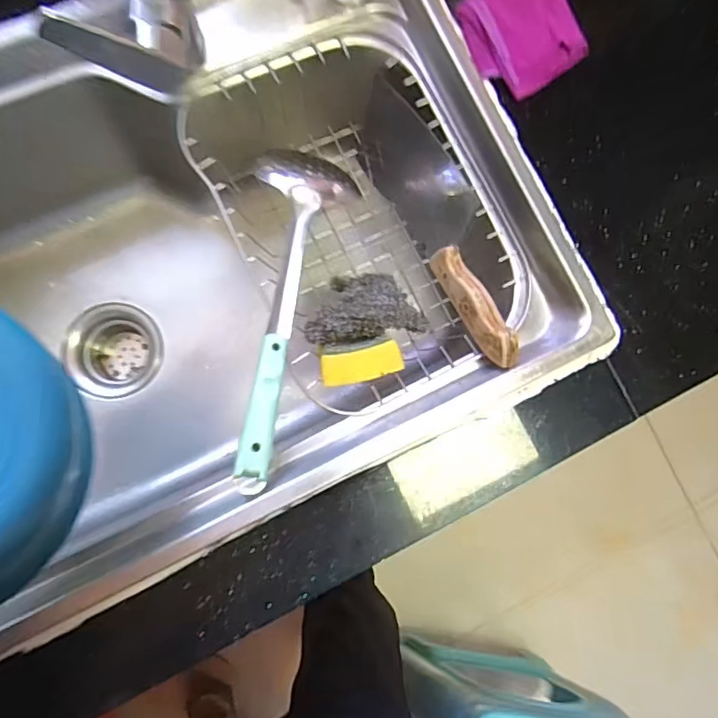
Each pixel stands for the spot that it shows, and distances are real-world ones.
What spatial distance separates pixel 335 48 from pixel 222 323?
35.3cm

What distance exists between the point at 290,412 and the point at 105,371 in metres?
0.248

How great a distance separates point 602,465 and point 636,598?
1.083 ft

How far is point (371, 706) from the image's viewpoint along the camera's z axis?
54.1 centimetres

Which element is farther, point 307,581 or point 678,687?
point 678,687

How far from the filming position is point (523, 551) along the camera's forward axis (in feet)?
4.126

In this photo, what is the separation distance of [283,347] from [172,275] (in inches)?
12.35

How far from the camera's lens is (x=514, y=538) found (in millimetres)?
1261

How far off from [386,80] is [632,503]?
112.1 cm

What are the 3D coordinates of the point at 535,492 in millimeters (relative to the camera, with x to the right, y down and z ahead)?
(402, 303, 1249)

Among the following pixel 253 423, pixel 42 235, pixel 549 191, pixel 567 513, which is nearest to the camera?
pixel 253 423

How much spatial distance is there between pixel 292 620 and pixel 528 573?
545 millimetres

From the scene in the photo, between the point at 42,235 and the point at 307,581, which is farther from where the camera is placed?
the point at 42,235

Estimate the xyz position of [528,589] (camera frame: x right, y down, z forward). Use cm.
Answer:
(38.9, 52.7, 125.8)

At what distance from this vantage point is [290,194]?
488 millimetres

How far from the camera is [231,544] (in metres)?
0.421

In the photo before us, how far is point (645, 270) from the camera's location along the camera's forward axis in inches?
19.31

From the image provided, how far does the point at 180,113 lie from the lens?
478 millimetres

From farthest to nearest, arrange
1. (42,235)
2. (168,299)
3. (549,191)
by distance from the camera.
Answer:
1. (168,299)
2. (42,235)
3. (549,191)

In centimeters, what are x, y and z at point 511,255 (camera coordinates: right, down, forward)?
(13.8, -9.4, 49.9)

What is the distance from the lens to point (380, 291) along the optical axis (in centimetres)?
51.4

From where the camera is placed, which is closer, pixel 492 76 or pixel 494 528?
pixel 492 76

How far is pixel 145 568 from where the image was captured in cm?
40.9
